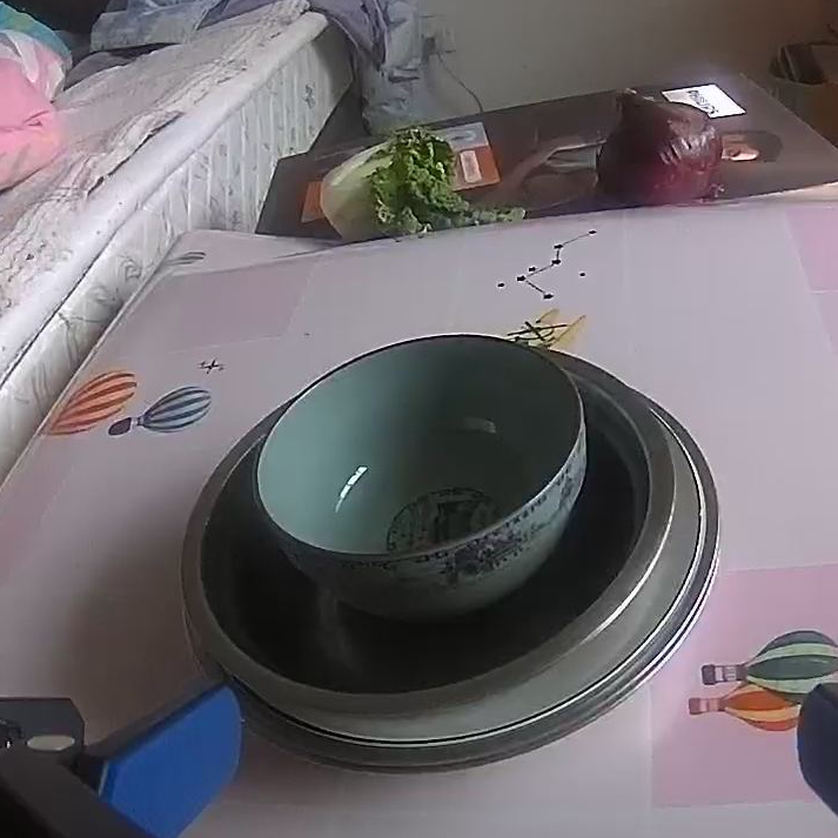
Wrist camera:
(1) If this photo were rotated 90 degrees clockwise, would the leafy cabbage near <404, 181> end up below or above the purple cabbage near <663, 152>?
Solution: above
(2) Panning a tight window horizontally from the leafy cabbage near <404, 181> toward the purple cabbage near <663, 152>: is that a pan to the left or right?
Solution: right
